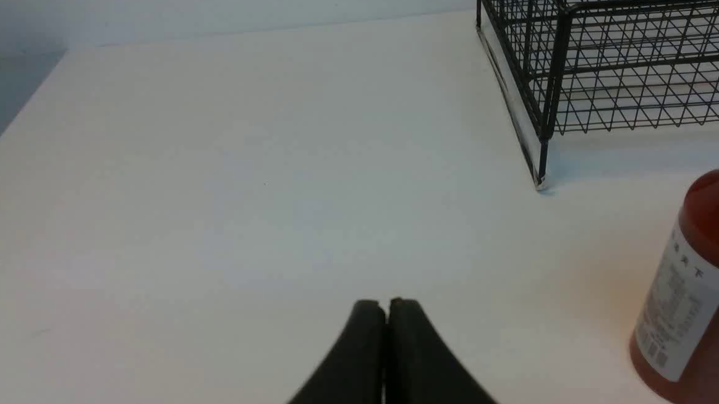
Tell me how far into the scene the spot at pixel (375,175) sits, measured from the camera.
Answer:
39.4 cm
is the spot at pixel (369,0) closer than 30 cm to the camera
Answer yes or no.
Answer:
no
Estimate how far from the lens the spot at pixel (175,234) is.
Answer:
37.0 cm
From the camera's point of view, is the spot at pixel (96,17) or the spot at pixel (661,314) farther away?
Answer:
the spot at pixel (96,17)
